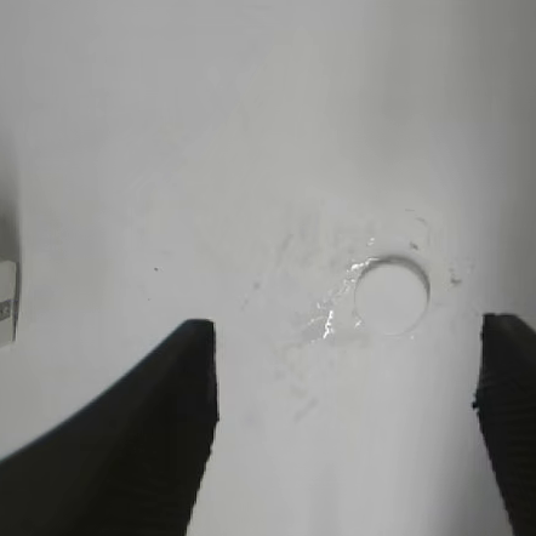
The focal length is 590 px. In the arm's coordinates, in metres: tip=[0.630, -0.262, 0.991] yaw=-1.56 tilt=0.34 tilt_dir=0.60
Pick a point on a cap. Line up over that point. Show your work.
Cap: pixel (393, 296)
Spot straight below the gripper: (413, 231)
Gap right in the picture ~ -0.010 m
Gap up in the picture ~ -0.035 m
Picture right, in the arm's axes = (cos(yaw), sin(yaw)) = (cos(-1.56), sin(-1.56)) = (0.011, -1.000)
Picture up, in the arm's axes = (-sin(yaw), cos(yaw)) = (1.000, 0.011)
Move = gap right * picture right + gap up * picture up = -0.010 * (0.011, -1.000) + (-0.035) * (1.000, 0.011) = (-0.035, 0.010) m
New position = tip + move = (0.630, -0.262) + (-0.035, 0.010) = (0.595, -0.252) m
Distance to move = sqrt((-0.035)**2 + 0.010**2) = 0.036 m
Already lined up (within 0.02 m)? 0.036 >= 0.02, so no
